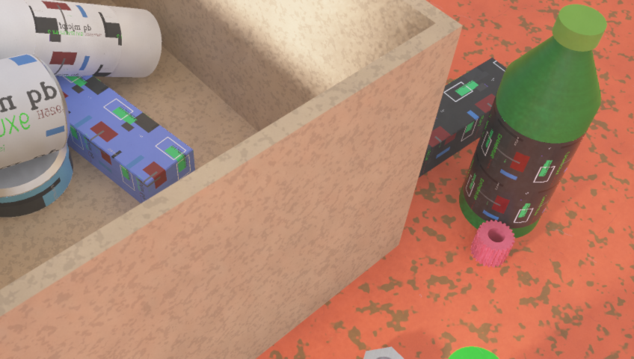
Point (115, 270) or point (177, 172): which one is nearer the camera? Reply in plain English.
That would be point (115, 270).
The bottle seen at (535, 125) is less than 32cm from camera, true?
no
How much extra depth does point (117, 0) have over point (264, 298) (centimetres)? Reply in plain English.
26.8cm, approximately.
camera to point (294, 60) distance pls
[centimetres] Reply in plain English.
The camera is 53.6cm from point (294, 60).
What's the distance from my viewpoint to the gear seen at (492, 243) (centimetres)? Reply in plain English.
Estimated at 55.7cm.
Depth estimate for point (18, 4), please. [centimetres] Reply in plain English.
It's about 55.1cm away.
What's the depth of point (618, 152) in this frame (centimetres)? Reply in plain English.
Roughly 65.8cm from the viewpoint.
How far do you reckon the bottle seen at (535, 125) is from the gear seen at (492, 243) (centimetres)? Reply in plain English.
It comes to 10.9cm.
